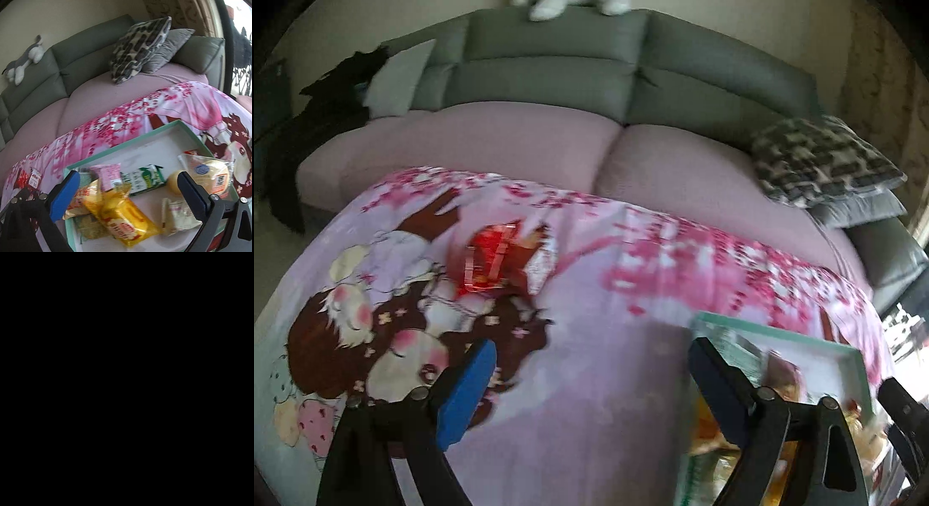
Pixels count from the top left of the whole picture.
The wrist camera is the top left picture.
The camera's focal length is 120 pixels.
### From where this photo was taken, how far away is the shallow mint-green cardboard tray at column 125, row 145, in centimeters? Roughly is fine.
Roughly 26 cm.

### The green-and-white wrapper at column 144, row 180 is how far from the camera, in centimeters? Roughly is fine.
Roughly 18 cm.

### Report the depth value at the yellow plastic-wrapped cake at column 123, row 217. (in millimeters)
Roughly 111 mm.

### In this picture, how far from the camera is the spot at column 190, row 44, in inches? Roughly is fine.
Roughly 18 in.

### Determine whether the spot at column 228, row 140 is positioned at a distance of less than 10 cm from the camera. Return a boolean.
False

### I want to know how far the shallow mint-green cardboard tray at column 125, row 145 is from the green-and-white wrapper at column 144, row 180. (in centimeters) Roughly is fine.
Roughly 10 cm.

